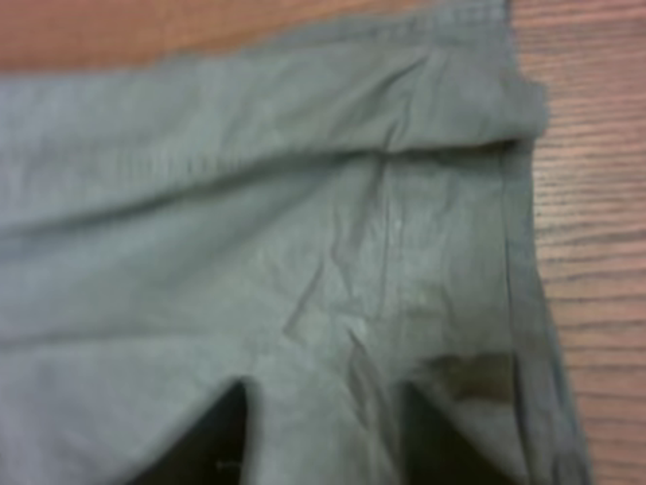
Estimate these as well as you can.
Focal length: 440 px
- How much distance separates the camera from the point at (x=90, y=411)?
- 9.9in
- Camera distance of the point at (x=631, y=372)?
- 7.1in
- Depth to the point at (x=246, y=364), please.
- 8.9in
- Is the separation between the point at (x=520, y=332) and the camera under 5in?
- no
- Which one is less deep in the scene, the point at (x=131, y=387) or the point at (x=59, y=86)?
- the point at (x=131, y=387)
